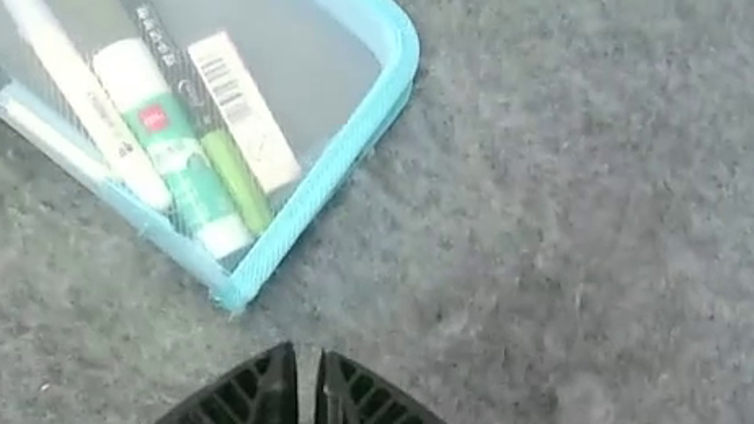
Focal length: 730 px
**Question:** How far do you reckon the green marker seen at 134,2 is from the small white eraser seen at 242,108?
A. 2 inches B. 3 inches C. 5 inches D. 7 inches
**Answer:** A. 2 inches

